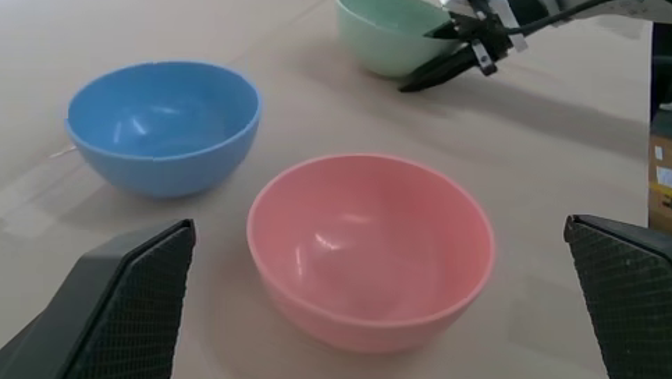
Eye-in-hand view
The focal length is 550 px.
The span of the blue bowl at (162, 128) from edge to edge is 12.1 centimeters.
Of the pair the small round salmon-pink plastic bowl at (373, 251) and the blue bowl at (162, 128), the one farther out is the blue bowl.
The segment joining the small round salmon-pink plastic bowl at (373, 251) and the blue bowl at (162, 128) has a length of 19.4 centimeters.
